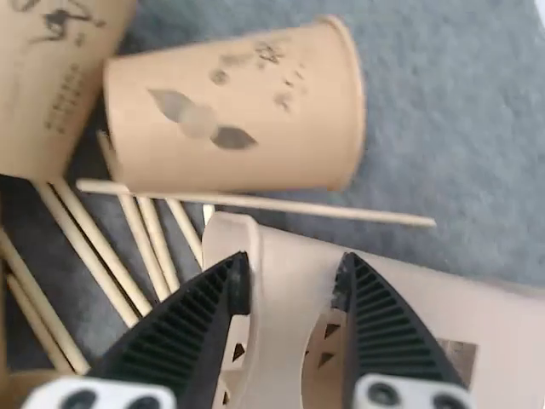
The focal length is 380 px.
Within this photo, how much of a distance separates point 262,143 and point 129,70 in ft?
0.180

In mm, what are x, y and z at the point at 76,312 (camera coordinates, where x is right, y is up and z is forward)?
(-92, -48, 173)

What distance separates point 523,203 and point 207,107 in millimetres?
228

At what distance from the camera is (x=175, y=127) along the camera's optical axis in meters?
0.131

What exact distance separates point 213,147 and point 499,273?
21.2 cm

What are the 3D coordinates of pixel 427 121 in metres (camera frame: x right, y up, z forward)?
(0.090, 0.051, 0.235)

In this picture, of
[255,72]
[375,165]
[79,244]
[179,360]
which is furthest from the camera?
[375,165]

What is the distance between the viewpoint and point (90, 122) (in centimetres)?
17.7

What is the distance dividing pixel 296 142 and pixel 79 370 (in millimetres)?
140

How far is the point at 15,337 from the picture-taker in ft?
0.546

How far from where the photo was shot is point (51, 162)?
13.9 centimetres

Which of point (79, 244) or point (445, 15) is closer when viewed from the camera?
point (79, 244)

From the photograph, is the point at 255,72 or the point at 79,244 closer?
the point at 255,72

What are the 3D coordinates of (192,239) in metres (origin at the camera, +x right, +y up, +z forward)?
(-0.044, -0.017, 0.188)

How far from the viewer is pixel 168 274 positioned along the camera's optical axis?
0.605 ft

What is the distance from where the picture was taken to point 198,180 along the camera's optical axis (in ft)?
0.472

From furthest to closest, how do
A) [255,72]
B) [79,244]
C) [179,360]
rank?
[79,244]
[255,72]
[179,360]

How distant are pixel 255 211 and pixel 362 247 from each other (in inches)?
2.59

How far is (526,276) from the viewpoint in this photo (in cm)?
25.8

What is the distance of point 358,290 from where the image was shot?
0.371 ft

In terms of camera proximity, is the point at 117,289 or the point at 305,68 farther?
the point at 117,289

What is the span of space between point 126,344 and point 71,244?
0.106 meters

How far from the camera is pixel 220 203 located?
7.61 inches
